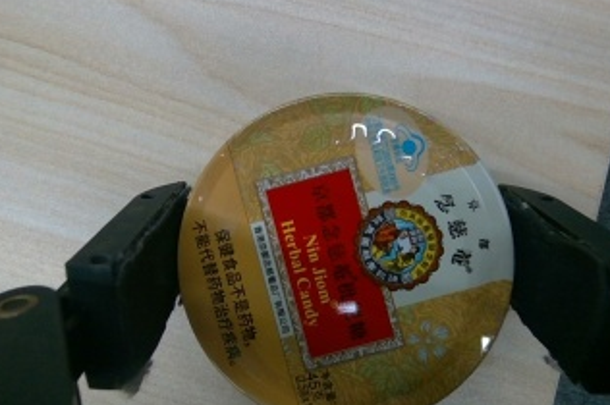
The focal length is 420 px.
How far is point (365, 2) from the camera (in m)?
0.12
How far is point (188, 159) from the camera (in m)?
0.12
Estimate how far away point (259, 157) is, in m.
0.08
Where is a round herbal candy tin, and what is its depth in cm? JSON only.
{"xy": [346, 245], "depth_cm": 7.7}
